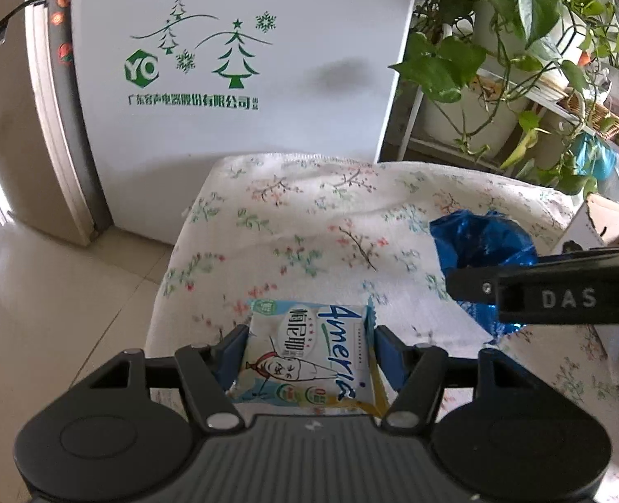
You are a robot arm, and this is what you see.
[request] What's the as-the-crow-flies distance from the surface at (523,378) to the surface at (524,60)?
[reply] Around 390 millimetres, point to point.
[request] does the camera sit more than 60 millimetres from the surface at (482,281)
[reply] Yes
[request] Between the surface at (90,157) and the surface at (482,281), how far is it?
[reply] 673 millimetres or so.
[request] How far off is the surface at (523,378) from whoever took this picture?
[reply] 67 millimetres.
[request] Relative to the camera, is the surface at (495,119) nearer than the surface at (524,60)?
[reply] No
[request] What depth does the camera see the surface at (271,142) at?
[reply] It's roughly 367 millimetres from the lens.
